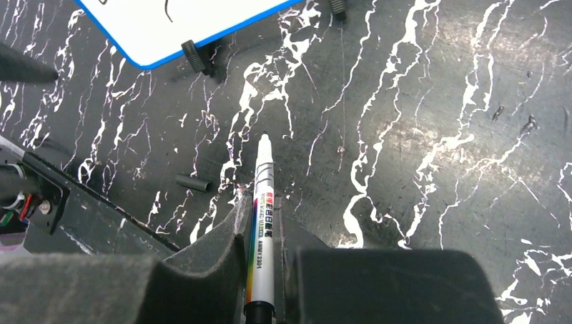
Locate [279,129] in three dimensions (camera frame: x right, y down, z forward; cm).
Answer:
(-0.7, -3.1, 30.3)

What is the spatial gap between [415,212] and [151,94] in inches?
12.46

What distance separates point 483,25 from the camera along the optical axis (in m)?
0.244

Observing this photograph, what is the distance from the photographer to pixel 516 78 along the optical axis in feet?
0.764

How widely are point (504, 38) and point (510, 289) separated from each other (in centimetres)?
18.7

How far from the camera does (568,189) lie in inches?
8.49

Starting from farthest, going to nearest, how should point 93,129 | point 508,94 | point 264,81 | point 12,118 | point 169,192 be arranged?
point 12,118 > point 93,129 > point 169,192 > point 264,81 > point 508,94

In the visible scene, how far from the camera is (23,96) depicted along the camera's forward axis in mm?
474

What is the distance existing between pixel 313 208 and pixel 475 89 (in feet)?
0.533

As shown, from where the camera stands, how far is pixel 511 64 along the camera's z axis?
23.5cm

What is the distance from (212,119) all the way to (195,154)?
1.69 inches

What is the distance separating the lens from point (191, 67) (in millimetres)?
352

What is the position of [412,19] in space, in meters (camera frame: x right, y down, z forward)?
(0.107, -0.120, 0.265)

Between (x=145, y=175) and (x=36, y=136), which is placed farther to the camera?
(x=36, y=136)

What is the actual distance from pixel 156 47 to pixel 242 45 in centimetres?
8.9

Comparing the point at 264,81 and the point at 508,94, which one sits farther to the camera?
the point at 264,81

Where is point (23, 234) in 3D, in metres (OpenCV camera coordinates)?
(-0.391, 0.107, 0.446)

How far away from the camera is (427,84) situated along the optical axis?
0.840 ft

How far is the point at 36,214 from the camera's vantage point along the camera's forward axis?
43.4 cm

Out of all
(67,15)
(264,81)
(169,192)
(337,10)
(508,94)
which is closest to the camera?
(508,94)

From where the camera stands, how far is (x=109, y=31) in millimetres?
311

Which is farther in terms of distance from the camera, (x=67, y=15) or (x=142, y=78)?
(x=67, y=15)

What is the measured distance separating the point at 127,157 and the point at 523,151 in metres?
0.398
